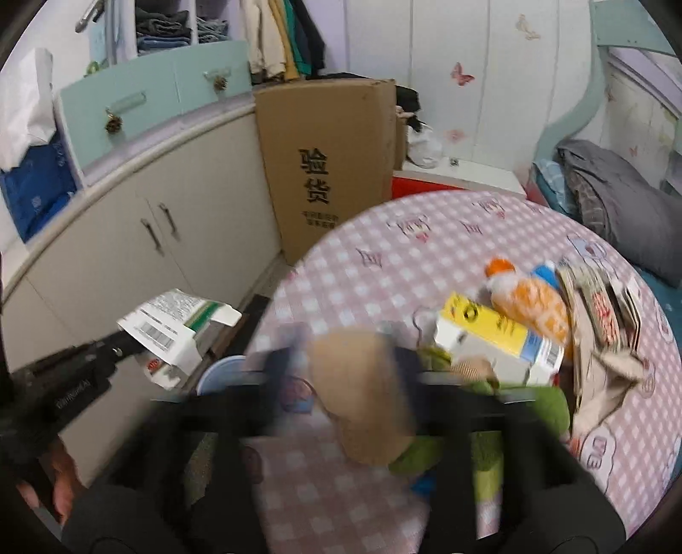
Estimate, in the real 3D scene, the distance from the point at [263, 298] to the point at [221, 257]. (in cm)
Roughly 33.3 cm in a straight line.

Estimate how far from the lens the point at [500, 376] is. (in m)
That's 0.134 m.

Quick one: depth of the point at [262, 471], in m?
0.121 m or so.

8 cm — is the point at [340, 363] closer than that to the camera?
Nope

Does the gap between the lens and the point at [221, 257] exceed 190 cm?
Nope

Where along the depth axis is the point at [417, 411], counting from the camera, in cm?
Close to 6.5 cm.

